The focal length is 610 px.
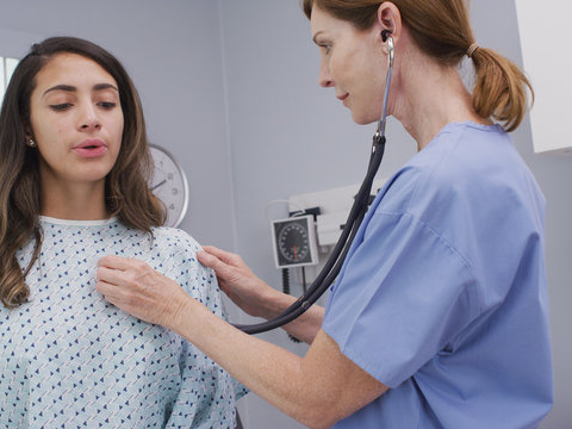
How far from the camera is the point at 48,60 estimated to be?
116cm

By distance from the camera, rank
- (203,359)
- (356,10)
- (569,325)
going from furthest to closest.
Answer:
(569,325) → (203,359) → (356,10)

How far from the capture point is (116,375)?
1.06 metres

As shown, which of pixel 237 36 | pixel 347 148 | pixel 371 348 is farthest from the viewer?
pixel 237 36

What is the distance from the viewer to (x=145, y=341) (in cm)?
110

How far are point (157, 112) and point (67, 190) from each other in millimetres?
1446

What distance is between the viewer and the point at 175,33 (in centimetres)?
272

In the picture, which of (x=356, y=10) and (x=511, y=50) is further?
(x=511, y=50)

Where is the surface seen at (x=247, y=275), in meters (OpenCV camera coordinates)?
(-0.08, 0.13, 1.30)

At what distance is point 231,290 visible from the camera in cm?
131

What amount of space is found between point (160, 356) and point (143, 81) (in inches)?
67.1

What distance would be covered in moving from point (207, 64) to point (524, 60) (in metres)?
1.67

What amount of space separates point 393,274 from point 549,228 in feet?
3.75

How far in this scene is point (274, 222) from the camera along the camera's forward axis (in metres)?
2.40

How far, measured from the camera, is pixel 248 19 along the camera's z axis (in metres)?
2.74

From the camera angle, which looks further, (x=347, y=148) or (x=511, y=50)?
(x=347, y=148)

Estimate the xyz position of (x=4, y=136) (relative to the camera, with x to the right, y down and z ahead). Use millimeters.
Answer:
(-542, -150, 1156)

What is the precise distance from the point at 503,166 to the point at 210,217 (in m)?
1.99

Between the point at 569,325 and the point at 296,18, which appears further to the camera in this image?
the point at 296,18

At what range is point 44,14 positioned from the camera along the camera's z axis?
2.29 meters

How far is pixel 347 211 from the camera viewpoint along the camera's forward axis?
2223mm

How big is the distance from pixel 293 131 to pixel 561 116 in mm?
1260

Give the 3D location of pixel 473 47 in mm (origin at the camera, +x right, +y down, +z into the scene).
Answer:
(283, -253, 942)
